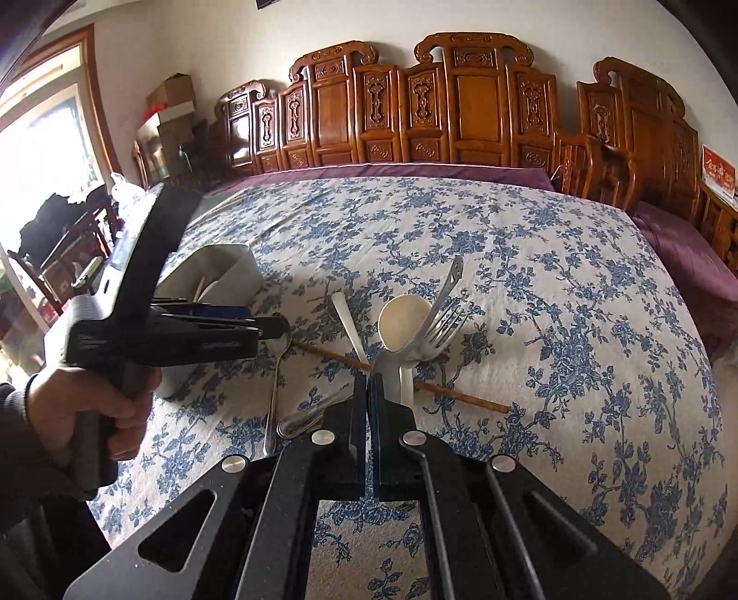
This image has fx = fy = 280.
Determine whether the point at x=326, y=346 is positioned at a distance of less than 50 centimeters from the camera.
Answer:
Yes
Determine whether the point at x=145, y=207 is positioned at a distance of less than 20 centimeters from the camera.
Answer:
Yes
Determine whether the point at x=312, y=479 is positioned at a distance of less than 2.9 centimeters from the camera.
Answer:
No
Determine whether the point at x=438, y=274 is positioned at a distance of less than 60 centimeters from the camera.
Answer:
Yes
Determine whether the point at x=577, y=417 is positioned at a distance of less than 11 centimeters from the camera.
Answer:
No
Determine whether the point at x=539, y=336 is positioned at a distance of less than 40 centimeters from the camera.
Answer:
Yes
